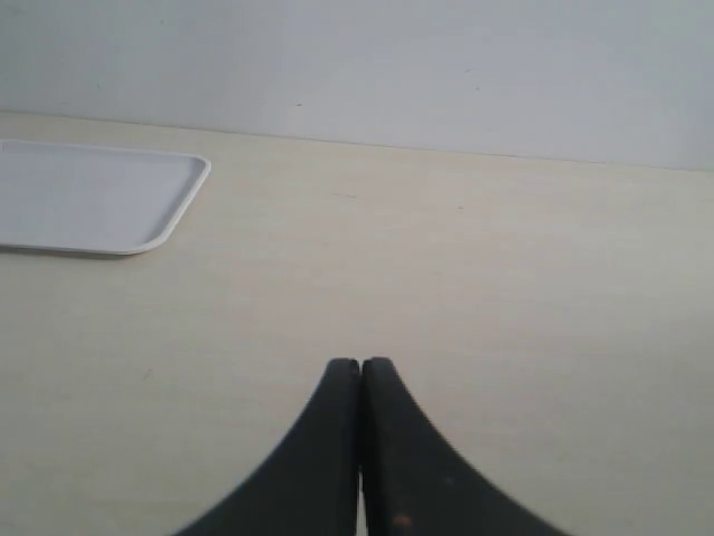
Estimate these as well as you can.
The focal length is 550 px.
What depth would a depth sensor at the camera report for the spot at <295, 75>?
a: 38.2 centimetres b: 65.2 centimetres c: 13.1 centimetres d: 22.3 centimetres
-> b
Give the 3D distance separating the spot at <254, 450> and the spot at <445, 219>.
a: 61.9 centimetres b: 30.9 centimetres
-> b
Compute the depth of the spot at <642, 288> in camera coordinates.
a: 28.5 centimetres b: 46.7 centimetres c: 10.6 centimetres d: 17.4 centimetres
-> b
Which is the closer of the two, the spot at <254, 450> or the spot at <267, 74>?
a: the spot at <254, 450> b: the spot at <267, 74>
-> a
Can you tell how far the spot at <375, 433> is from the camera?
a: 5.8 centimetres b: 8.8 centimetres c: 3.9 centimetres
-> b
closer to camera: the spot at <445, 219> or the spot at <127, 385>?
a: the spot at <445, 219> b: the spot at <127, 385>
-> b
